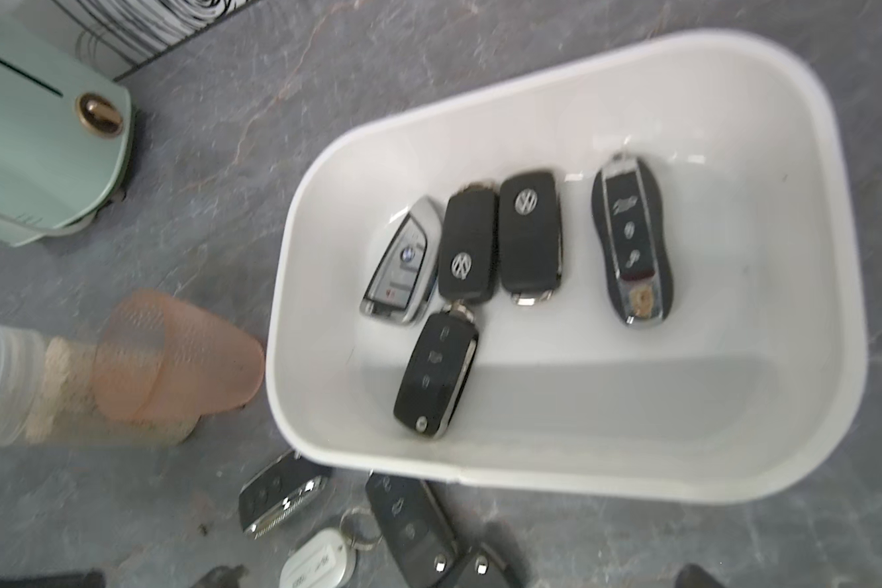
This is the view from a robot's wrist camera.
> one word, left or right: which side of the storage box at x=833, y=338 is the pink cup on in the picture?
left
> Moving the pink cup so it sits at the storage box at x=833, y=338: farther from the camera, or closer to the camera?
closer
